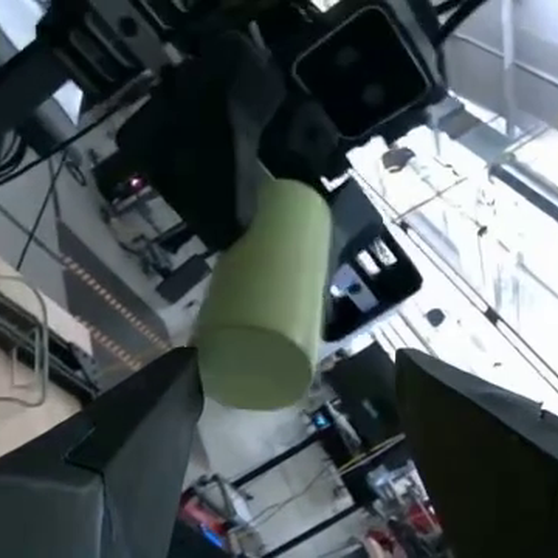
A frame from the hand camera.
Operator: On which side, left or right, of the fingers is the lime cylinder at (x=258, y=330)? Tell me briefly.
Robot: Confirmed: left.
Operator: Let me know the depth of the lime cylinder at (x=258, y=330). Tell me briefly.
Robot: 4.2 inches.
Operator: In the wrist cam, what up/down offset separates the end effector's pointing axis from the lime cylinder at (x=258, y=330)? Tell me briefly.
Robot: That's 0.3 inches up, gripper frame.
